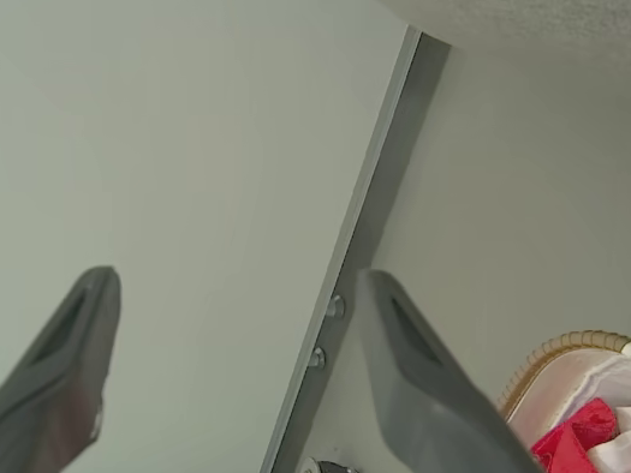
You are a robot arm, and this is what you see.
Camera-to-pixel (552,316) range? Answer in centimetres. 63.0
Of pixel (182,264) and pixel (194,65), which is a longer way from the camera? pixel (182,264)
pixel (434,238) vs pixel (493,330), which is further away pixel (434,238)
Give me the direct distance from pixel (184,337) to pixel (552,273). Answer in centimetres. 48.5
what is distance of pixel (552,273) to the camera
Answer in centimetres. 63.7
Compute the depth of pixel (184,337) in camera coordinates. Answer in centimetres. 83.5
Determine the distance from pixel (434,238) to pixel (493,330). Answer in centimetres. 15.7
